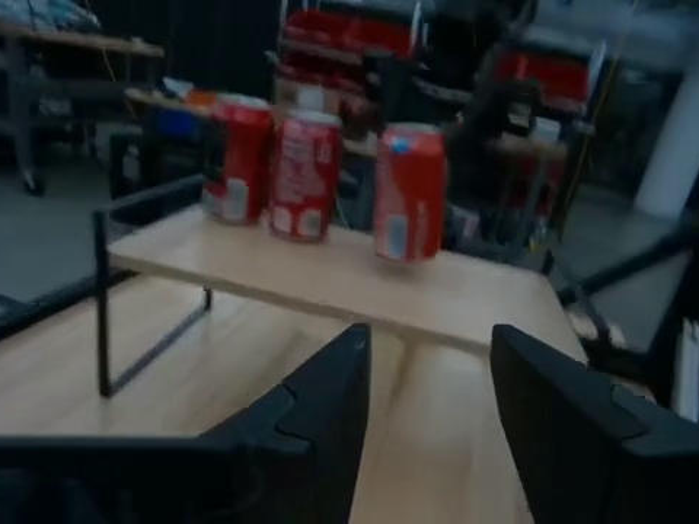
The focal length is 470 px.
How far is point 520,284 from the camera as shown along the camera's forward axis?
1.619 feet

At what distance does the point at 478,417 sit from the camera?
50.2 centimetres

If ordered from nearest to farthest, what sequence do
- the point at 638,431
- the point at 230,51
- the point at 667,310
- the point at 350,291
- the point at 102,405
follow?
the point at 638,431 < the point at 350,291 < the point at 102,405 < the point at 667,310 < the point at 230,51

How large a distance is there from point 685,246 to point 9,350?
30.19 inches

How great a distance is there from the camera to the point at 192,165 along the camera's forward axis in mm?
2884

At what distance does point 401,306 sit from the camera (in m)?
0.397

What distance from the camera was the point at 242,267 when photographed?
41.6cm

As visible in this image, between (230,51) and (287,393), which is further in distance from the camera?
(230,51)

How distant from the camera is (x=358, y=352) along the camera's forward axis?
8.7 centimetres

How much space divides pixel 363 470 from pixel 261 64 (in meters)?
4.397

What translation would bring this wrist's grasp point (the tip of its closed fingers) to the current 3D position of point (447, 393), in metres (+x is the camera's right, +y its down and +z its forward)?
(0.093, 0.131, 0.425)

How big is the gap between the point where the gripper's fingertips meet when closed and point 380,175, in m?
0.329

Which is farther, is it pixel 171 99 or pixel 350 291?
pixel 171 99

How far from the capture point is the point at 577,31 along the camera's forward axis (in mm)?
4107

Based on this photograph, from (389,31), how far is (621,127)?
2.480 m

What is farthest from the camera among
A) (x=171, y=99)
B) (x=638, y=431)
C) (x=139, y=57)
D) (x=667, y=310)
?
(x=139, y=57)

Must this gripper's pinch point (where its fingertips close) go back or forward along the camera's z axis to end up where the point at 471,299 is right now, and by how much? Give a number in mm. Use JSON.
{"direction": "forward", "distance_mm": 327}

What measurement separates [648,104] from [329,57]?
2.997 meters

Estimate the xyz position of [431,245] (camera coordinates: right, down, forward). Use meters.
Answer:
(0.077, -0.016, 0.437)

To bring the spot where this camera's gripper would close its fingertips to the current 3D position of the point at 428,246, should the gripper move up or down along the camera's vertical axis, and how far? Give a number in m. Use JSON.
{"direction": "up", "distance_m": 0.034}

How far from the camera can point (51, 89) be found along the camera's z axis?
3.248 meters

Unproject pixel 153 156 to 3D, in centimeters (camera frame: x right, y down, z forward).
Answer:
(-115.7, -62.8, 291.6)

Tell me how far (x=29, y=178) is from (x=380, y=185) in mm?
3526

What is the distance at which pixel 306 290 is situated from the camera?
0.394 m

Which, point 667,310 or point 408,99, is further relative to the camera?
point 667,310

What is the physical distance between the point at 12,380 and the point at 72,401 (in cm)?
6.2

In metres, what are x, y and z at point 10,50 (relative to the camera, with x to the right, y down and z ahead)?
(-2.010, -1.264, 2.997)
